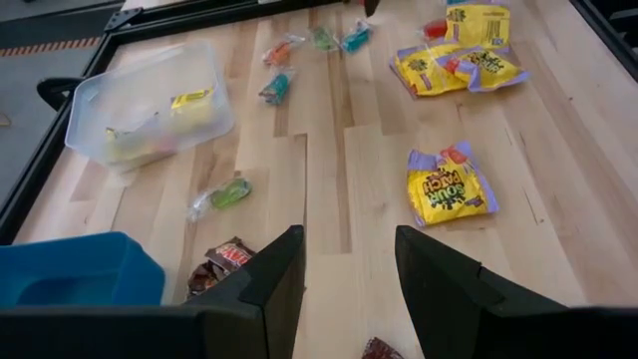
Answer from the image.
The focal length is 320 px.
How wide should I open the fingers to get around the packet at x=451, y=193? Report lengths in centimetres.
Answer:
7.1
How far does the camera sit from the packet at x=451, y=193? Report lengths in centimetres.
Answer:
29.5
